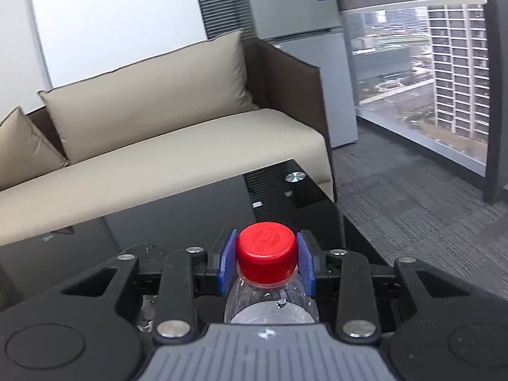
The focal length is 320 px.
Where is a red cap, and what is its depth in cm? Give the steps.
Pixel: (266, 246)
Edge pixels: (265, 222), (268, 285)
Size in the image = √((268 − 265)² + (285 − 222)²) = 63 px
True size ≈ 2.6 cm
Distance = focal length × true size / size in the image = 320 × 2.6 / 63 = 13.2 cm
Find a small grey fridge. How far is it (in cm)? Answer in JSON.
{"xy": [289, 9], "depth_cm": 150.5}
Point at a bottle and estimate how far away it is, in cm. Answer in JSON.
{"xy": [268, 292], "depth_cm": 13.0}
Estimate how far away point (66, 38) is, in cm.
135.7
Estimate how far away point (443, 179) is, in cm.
128.7
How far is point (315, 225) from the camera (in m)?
0.468
